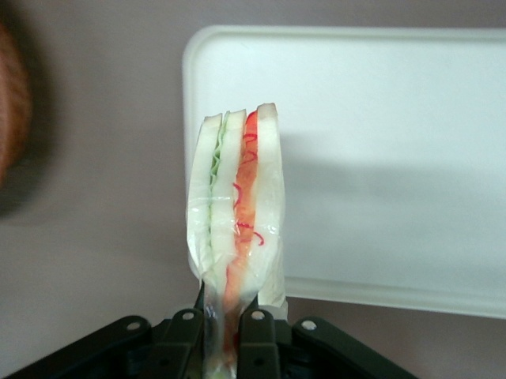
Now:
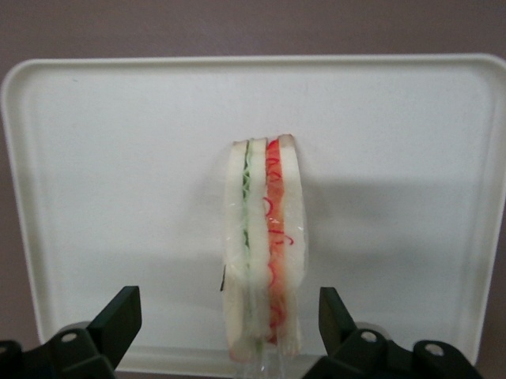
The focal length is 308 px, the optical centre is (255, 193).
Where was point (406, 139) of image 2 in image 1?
out of view
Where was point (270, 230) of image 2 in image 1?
moved
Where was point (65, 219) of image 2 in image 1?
hidden
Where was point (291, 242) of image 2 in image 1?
moved
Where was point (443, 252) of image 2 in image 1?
out of view
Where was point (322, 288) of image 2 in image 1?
on the gripper
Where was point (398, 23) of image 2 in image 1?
out of view
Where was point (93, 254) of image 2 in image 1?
hidden
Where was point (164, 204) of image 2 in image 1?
[307, 156]
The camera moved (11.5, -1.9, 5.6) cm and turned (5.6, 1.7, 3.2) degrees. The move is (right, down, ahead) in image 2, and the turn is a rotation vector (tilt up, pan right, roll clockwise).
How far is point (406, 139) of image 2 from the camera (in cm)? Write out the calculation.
Match in image 1: out of view, so can't triangulate
Depth ≈ 22.7 cm
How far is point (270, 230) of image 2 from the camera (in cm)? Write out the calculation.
Match in image 1: it moved, so can't triangulate
Depth ≈ 17.8 cm
